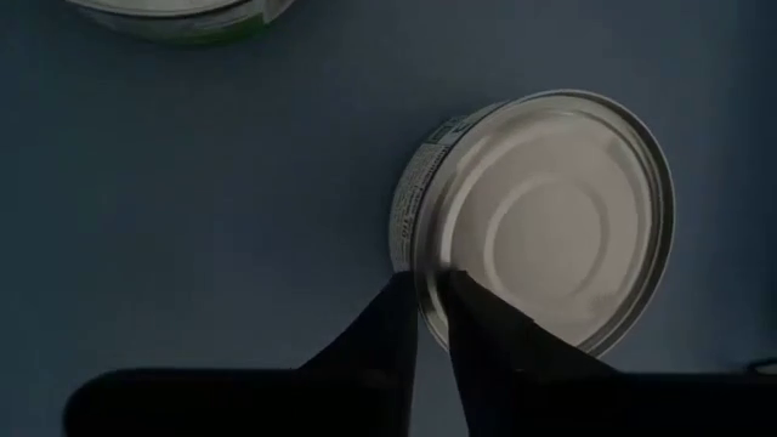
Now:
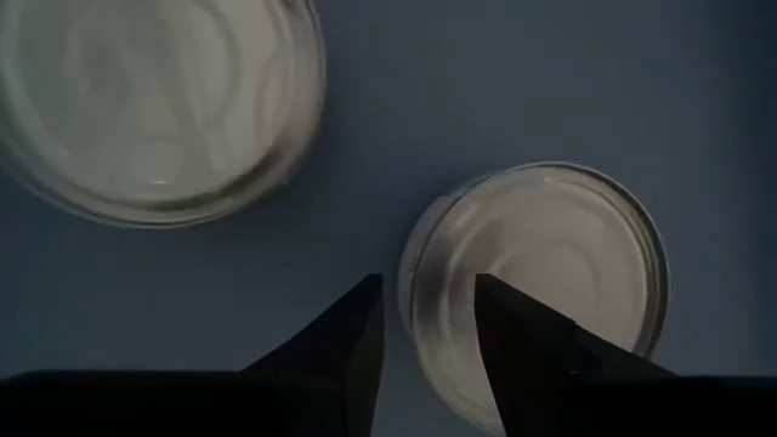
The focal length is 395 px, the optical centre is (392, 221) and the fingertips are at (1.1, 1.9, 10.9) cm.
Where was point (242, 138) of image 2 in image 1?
out of view
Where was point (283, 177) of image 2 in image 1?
[263, 10]
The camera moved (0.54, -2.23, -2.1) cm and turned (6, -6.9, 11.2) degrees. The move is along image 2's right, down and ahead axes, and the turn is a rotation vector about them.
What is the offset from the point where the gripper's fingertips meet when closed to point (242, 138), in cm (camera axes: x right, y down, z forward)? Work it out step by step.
Match in image 1: out of view, so can't triangulate
Depth ≈ 10.5 cm
Right of the camera = (x - centre x) × depth / focal length = (242 - 392) × 10.5 / 395 = -4.0 cm
Down from the camera = (y - centre y) × depth / focal length = (138 - 221) × 10.5 / 395 = -2.2 cm
Offset = (right, down, depth) - fingertips = (-4.0, -2.2, 10.5) - (1.1, 1.9, 10.9) = (-5.1, -4.1, -0.4) cm
If I closed now, would that point be between the fingertips? no
